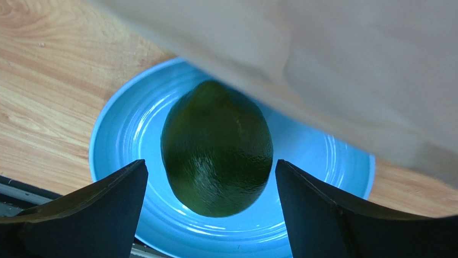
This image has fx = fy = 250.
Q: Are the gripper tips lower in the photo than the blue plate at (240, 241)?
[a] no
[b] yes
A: [a] no
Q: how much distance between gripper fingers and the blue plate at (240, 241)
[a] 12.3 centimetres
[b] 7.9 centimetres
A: [a] 12.3 centimetres
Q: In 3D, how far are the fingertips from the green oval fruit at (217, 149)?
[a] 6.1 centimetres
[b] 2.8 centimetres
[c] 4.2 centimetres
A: [b] 2.8 centimetres
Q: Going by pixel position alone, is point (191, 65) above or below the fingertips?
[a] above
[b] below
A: [a] above
